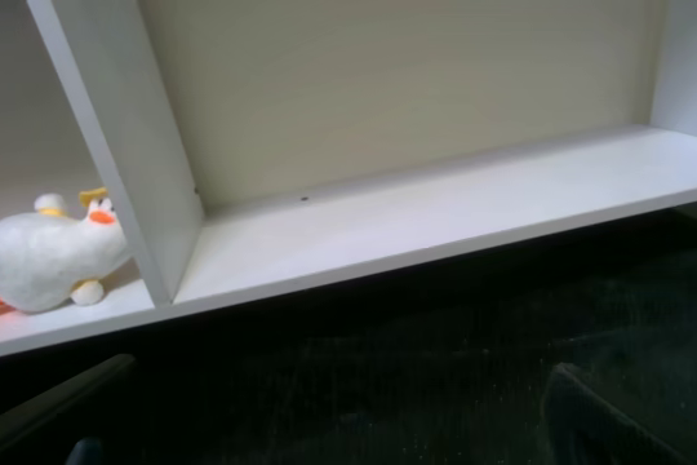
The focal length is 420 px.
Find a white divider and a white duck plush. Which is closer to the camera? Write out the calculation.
White divider: pixel (92, 30), depth ~ 27.1 cm
White duck plush: pixel (49, 253), depth ~ 30.8 cm
Compare the depths: 27.1 < 30.8
Closer to the camera: white divider
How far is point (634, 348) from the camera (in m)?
0.31
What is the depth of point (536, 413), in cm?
27.6
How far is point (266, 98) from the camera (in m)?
0.44
